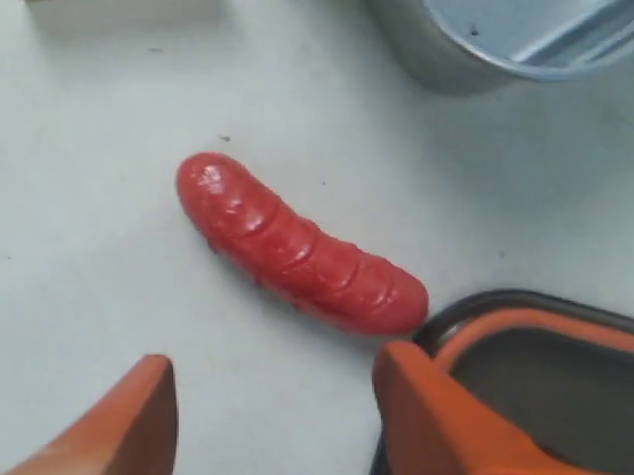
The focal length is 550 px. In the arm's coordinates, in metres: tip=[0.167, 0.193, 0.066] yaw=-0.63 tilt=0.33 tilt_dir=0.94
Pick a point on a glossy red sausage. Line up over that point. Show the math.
Glossy red sausage: at (351, 287)
Going straight down, the gripper lands at: (277, 329)
Offset right in the picture ≈ 0.023 m
Offset up in the picture ≈ 0.018 m
Picture right, in the arm's axes = (cos(yaw), sin(yaw)) = (cos(-0.63), sin(-0.63)) = (0.808, -0.589)
Picture up, in the arm's axes = (-sin(yaw), cos(yaw)) = (0.589, 0.808)
Move = offset right · picture right + offset up · picture up = 0.023 · (0.808, -0.589) + 0.018 · (0.589, 0.808) = (0.029, 0.001) m
New position = tip + move = (0.167, 0.193) + (0.029, 0.001) = (0.196, 0.194) m
Distance to move = √(0.029² + 0.001²) = 0.029 m
Lined up already (within 0.02 m)? 0.029 ≥ 0.02, so no
